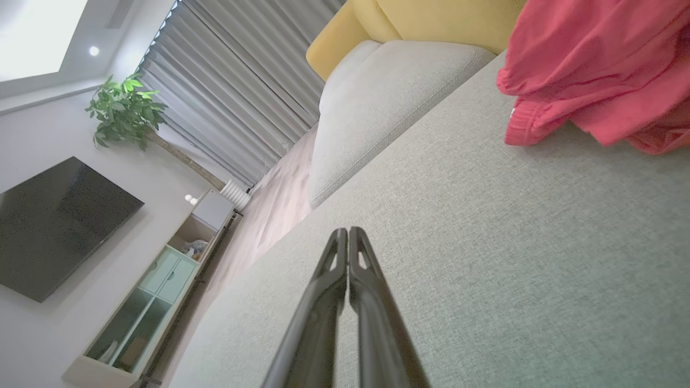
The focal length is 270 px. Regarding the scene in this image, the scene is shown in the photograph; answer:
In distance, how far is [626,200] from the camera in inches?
5.86

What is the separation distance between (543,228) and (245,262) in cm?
203.8

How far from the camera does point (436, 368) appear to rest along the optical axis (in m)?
0.17

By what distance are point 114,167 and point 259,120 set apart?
175.7 cm

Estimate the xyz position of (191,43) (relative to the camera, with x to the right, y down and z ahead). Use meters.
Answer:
(-1.853, -2.080, 3.124)

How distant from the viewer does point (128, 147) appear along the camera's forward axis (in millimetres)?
2922

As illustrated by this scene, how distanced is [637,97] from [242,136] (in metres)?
4.12

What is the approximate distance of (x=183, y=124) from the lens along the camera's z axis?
3.64m

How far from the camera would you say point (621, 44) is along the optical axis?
135mm

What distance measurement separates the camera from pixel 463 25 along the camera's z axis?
0.61 meters

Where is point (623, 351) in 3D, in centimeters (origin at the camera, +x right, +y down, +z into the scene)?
(13.2, 6.4, 11.9)

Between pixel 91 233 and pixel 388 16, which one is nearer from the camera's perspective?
pixel 388 16

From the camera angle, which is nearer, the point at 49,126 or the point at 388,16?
the point at 388,16

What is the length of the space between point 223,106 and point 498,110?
397.0 cm

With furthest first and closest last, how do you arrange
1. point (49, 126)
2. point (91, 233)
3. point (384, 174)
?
point (49, 126) > point (91, 233) > point (384, 174)

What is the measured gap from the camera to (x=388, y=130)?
1.970 feet

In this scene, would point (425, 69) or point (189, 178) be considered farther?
point (189, 178)

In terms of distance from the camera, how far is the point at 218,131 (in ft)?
12.22

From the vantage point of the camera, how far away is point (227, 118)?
143.03 inches

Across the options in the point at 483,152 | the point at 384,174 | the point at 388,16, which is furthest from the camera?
the point at 388,16

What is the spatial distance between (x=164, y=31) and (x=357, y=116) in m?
3.70

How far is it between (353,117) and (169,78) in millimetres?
3718

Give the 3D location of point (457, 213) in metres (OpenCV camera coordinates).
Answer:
(0.097, -0.002, 0.231)
